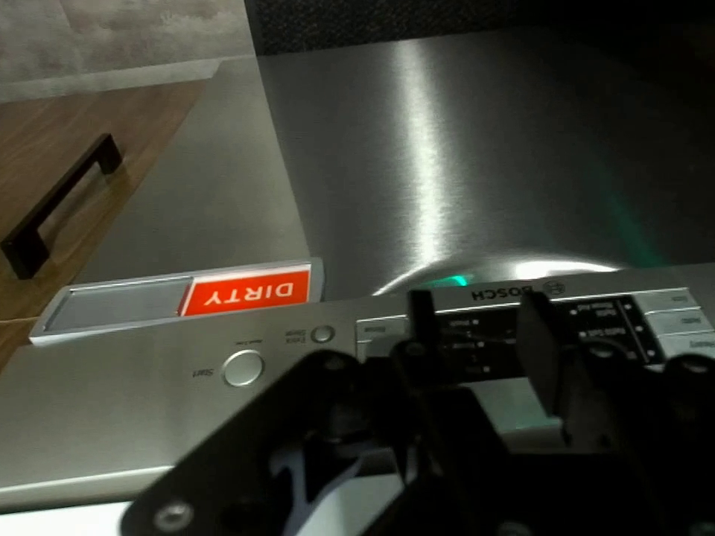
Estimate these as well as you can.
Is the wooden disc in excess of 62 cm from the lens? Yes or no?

Not in this picture

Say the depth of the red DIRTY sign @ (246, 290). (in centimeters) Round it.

~35 cm

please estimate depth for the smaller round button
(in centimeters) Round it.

~30 cm

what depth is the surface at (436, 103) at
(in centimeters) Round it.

~61 cm

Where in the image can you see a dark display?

(485, 345)

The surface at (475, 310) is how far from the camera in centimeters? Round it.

~30 cm

